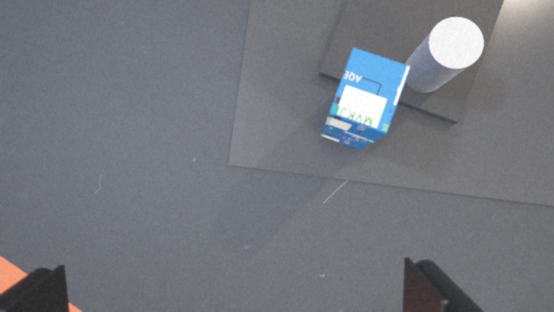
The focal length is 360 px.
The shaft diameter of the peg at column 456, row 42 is 31 mm.
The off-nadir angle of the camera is 6 deg.
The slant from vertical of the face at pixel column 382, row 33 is 90 deg.
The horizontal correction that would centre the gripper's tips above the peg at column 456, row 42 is 155 mm.
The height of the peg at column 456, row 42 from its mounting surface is 56 mm.
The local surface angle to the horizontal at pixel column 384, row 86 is 0 deg.
